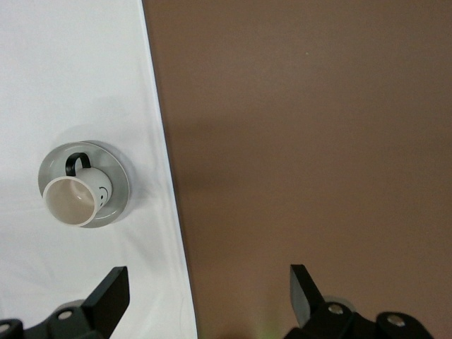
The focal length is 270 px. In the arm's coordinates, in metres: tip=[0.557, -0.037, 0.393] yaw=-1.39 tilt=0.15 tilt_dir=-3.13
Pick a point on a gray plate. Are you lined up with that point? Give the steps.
Gray plate: at (118, 178)
Spot straight below the gripper: (225, 150)
Gap right in the picture ≈ -0.218 m
Gap up in the picture ≈ -0.057 m
Picture right, in the arm's axes = (cos(yaw), sin(yaw)) = (cos(-1.39), sin(-1.39)) = (0.180, -0.984)
Picture up, in the arm's axes = (-sin(yaw), cos(yaw)) = (0.984, 0.180)
Move = gap right · picture right + gap up · picture up = -0.218 · (0.180, -0.984) + (-0.057) · (0.984, 0.180) = (-0.095, 0.204) m
Goal = tip + move = (0.557, -0.037) + (-0.095, 0.204) = (0.462, 0.167) m
Length of the move = √((-0.095)² + 0.204²) = 0.225 m
Lined up (within 0.02 m)? 0.225 ≥ 0.02, so no
